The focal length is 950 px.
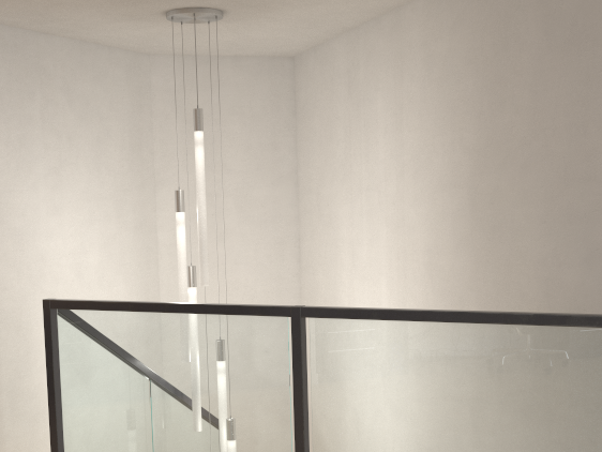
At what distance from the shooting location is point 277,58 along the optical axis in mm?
8096

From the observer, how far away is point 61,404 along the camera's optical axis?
5.23 metres

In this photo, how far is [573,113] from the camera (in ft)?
14.5

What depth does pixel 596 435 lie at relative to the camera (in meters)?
3.93

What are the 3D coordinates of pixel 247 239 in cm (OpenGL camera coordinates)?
(-45, -12, -803)

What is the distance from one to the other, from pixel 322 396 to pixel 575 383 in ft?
3.86

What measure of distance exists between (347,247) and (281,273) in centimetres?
117

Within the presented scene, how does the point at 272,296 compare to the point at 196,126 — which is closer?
the point at 196,126

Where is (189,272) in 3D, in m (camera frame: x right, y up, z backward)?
(-0.74, -0.31, -6.25)

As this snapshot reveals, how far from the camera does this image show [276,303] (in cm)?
813

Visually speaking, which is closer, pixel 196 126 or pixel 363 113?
pixel 196 126

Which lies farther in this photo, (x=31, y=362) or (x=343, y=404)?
(x=31, y=362)

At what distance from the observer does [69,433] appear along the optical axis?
17.0 feet

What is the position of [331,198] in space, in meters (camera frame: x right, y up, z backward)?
(0.24, 0.21, -7.40)

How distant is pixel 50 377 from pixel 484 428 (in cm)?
243

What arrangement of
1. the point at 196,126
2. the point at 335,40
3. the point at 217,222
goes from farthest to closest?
1. the point at 217,222
2. the point at 335,40
3. the point at 196,126

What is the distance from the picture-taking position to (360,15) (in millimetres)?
6375

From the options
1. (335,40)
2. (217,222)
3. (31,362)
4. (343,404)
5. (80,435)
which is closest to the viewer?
(343,404)

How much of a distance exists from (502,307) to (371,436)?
3.70 feet

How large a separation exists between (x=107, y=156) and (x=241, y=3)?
193 cm

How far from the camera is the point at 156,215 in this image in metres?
7.79

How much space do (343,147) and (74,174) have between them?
1979 mm

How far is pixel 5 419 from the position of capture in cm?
618
